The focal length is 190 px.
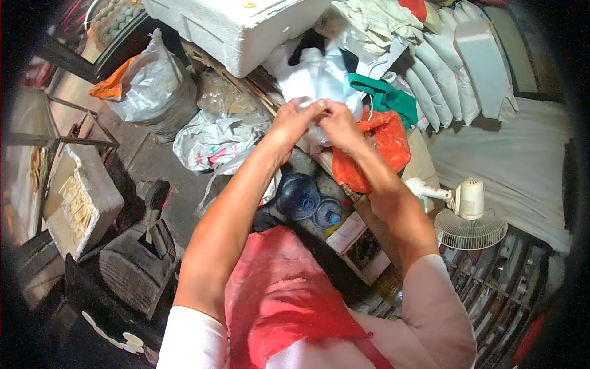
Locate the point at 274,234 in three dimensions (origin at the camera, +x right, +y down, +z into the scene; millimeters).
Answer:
(-64, 194, 765)

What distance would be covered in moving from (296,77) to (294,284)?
48.5cm

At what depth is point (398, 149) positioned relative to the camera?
1.905ft

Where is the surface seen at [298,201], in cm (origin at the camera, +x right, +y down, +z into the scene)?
(3.8, 6.8, 91.6)

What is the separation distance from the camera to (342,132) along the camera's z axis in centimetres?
32.9

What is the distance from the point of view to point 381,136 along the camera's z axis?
2.077 feet

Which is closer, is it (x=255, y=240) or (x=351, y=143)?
(x=351, y=143)

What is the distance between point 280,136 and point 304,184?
2.162 feet

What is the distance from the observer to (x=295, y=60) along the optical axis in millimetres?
396

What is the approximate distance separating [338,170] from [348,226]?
1.449ft

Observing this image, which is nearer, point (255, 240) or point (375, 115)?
point (375, 115)

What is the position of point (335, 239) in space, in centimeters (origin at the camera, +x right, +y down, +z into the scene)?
(23.6, 27.3, 95.1)

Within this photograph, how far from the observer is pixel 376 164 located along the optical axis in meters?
0.319

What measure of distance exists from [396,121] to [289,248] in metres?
0.583

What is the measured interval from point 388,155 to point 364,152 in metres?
0.383

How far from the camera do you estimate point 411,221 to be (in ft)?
0.947

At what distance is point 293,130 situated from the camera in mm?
290

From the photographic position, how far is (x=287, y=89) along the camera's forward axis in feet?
1.357

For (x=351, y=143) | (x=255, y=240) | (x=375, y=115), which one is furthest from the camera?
(x=255, y=240)

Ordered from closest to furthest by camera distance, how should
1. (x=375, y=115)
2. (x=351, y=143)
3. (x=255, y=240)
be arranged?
1. (x=351, y=143)
2. (x=375, y=115)
3. (x=255, y=240)

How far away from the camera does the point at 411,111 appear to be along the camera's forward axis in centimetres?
61.2

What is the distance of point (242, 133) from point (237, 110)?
0.172 metres
